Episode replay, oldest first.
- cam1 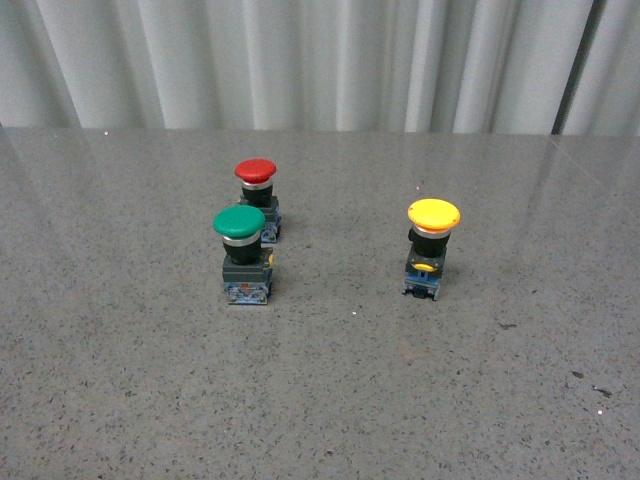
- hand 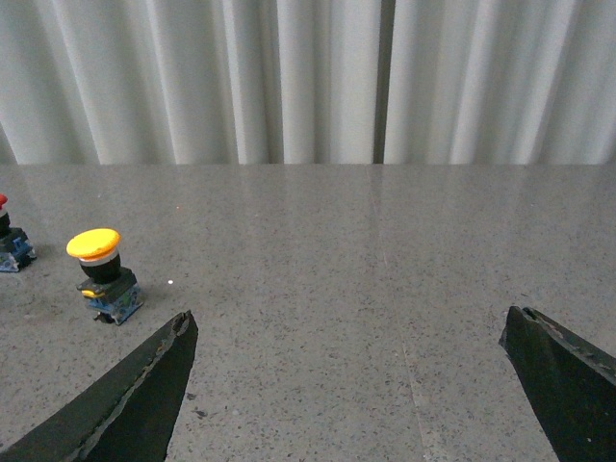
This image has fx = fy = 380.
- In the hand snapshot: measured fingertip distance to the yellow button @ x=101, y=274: 27.2 cm
